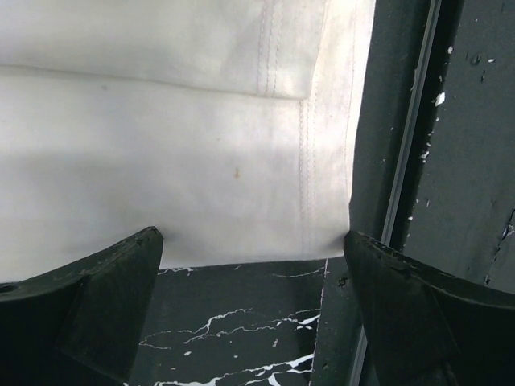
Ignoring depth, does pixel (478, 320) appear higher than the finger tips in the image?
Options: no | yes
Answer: no
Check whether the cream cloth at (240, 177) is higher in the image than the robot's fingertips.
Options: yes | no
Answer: yes
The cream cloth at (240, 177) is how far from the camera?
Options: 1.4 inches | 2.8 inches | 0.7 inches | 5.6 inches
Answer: 5.6 inches
